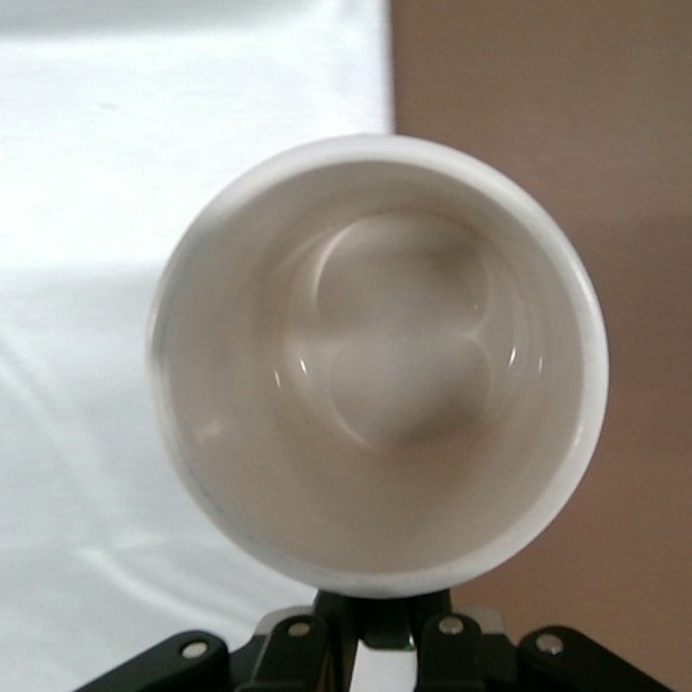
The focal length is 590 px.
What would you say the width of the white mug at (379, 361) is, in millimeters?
approx. 96 mm
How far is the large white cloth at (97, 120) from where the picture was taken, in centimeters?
approx. 29.8 cm
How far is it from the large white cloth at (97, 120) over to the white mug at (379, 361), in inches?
approx. 8.9 in
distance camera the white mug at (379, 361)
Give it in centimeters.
approx. 19.1 cm
